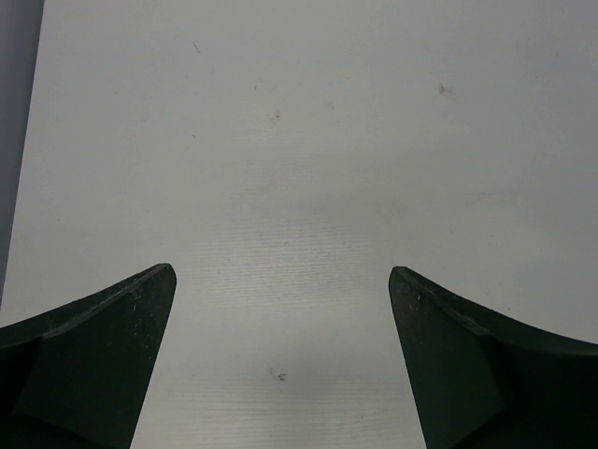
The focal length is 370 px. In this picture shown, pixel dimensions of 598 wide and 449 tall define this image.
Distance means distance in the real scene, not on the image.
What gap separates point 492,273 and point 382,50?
27.8 cm

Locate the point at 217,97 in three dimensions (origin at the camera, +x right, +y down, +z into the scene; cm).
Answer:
(-8.9, -15.1, 41.4)

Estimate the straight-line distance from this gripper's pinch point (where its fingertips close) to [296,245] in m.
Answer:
0.225

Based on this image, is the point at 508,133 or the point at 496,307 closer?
the point at 496,307

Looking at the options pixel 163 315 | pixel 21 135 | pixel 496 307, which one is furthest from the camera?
pixel 21 135

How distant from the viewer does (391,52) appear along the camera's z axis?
16.63 inches

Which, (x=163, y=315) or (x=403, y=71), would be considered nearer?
(x=163, y=315)

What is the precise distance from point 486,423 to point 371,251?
0.298m

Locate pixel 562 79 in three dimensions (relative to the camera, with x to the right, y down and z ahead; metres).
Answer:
(0.304, -0.171, 0.409)

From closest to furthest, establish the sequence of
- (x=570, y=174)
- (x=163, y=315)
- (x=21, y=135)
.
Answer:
(x=163, y=315), (x=570, y=174), (x=21, y=135)

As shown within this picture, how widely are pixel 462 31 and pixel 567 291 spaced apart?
312mm

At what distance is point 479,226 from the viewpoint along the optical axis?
1.226 ft

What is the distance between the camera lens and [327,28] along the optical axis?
43.1 centimetres

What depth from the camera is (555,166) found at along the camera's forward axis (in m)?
0.386

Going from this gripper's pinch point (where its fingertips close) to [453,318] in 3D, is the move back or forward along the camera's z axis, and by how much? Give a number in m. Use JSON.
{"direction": "back", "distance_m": 0.059}

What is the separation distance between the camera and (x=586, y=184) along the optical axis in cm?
38.1

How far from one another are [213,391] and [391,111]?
1.130 ft

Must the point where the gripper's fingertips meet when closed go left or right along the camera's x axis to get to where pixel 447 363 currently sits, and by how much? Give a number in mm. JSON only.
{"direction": "right", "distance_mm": 45}

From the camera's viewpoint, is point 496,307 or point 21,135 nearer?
point 496,307

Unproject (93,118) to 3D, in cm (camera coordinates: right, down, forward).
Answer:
(-22.9, -12.7, 41.2)

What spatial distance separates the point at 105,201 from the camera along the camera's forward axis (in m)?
0.389

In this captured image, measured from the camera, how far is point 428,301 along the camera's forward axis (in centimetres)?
10.7

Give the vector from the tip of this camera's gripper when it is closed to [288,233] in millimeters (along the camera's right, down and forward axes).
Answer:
(-2, -14, 228)

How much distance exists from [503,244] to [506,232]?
14mm

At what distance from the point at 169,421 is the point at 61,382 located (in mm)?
307

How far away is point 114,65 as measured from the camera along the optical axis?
16.79 inches

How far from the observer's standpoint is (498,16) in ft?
1.411
